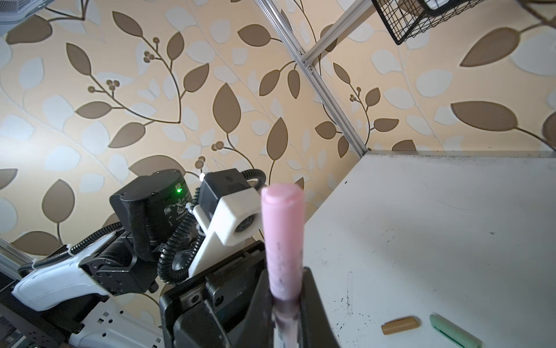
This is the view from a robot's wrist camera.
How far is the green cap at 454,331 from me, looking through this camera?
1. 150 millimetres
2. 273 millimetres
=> 2
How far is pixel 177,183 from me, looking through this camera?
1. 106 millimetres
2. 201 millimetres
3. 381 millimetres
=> 2
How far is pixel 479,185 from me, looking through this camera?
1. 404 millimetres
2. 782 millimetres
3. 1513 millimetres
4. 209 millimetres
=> 1
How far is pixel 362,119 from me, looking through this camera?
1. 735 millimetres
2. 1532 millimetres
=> 1
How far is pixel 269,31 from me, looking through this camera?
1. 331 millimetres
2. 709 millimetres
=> 2
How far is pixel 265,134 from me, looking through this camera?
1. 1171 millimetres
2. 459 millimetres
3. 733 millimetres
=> 3
